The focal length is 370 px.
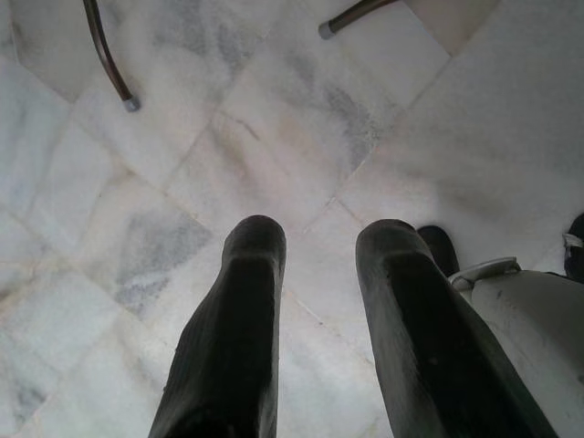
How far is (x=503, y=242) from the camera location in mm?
539

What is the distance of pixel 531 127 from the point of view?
20.61 inches

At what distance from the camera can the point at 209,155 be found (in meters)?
0.62

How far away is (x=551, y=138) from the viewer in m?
0.52

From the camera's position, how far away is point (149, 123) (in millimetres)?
637

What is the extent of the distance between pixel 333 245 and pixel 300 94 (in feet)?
0.80

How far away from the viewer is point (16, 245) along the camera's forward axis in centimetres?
71.1

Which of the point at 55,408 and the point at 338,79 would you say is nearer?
the point at 338,79

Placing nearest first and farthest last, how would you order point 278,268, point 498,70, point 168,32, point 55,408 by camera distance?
point 278,268 → point 498,70 → point 168,32 → point 55,408

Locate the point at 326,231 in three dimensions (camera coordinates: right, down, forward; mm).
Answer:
(49, 21, 596)

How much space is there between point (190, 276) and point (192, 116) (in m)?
0.27

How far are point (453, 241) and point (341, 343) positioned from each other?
0.23 metres

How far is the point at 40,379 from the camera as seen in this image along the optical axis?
714 millimetres

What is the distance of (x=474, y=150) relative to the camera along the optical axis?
541mm

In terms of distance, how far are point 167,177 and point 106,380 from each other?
396 mm

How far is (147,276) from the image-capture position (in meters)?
0.66

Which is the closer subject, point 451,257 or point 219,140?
point 451,257

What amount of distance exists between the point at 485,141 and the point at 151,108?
1.747ft

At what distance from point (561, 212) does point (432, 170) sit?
0.603 ft

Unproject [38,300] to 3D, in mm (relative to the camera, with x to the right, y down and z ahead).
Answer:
(-485, 156, 704)

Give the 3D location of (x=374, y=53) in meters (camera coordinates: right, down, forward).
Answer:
(0.119, -0.248, 0.561)

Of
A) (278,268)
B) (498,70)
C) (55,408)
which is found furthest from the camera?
(55,408)

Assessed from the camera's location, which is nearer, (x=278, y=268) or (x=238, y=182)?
(x=278, y=268)
